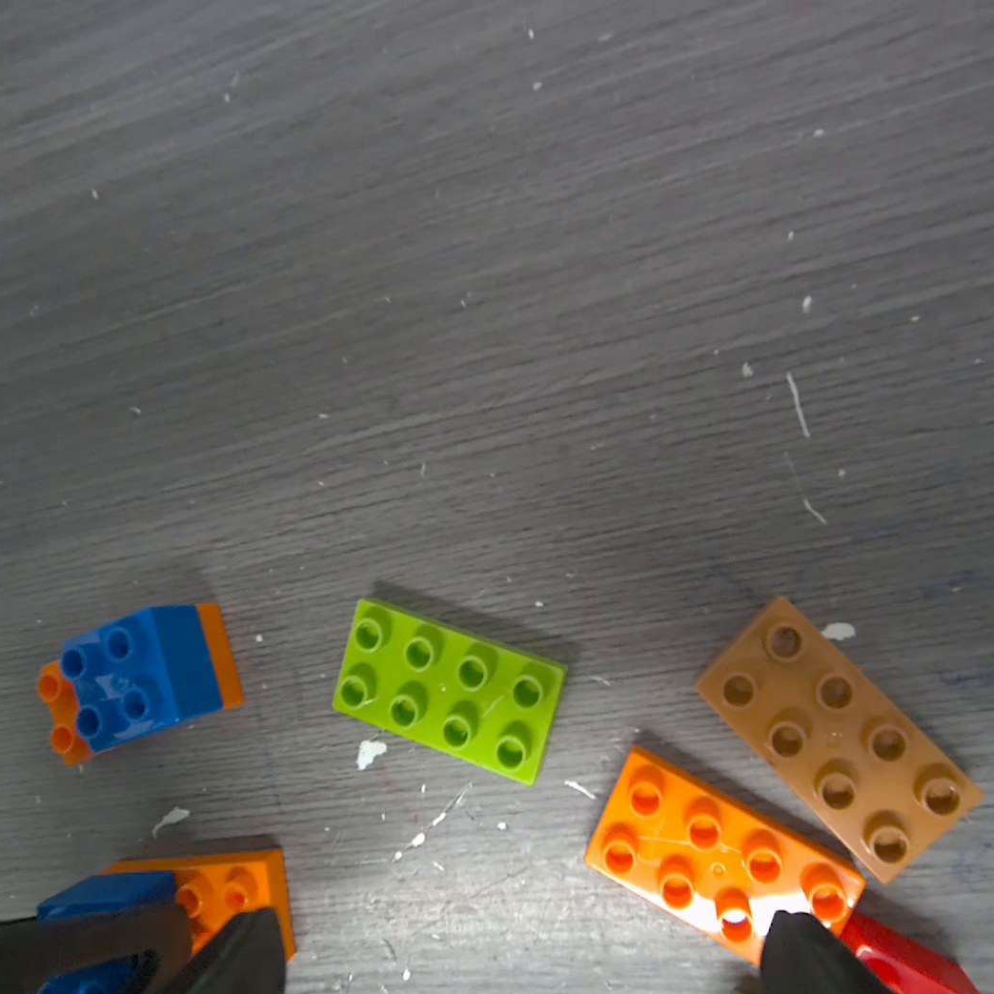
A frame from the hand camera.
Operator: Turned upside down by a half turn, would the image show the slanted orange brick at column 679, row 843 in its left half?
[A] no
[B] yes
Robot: B
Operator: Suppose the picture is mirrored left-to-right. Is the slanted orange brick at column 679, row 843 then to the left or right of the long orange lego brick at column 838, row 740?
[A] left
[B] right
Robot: B
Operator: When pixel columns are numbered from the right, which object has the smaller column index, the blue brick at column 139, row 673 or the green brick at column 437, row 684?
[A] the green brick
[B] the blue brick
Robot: A
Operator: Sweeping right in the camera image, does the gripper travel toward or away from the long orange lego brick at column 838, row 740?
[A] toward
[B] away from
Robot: A
